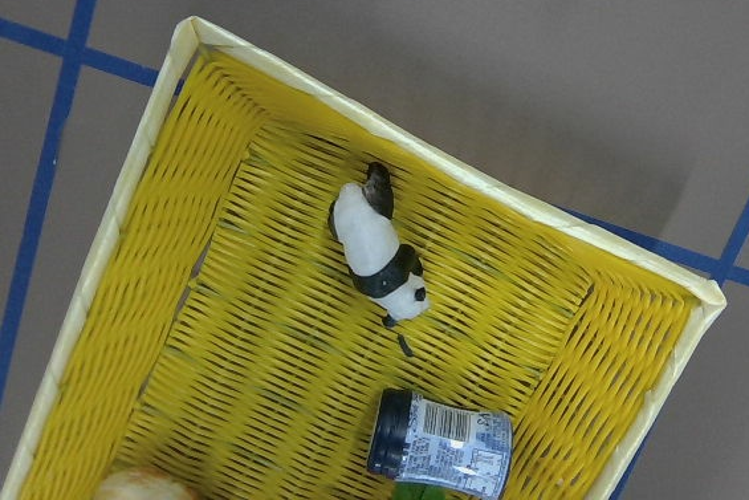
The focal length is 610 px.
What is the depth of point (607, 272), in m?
0.345
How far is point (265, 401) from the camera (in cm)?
37.6
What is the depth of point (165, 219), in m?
0.313
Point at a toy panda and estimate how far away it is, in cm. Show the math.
Pixel: (387, 271)
Edges: (353, 183), (401, 318)
Size in pixels = sqrt((401 - 353)^2 + (318 - 183)^2) = 143 px
Real size: about 7.7 cm
Distance from the camera = focal length * real size / size in pixels = 610 * 7.7 / 143 = 32.8 cm
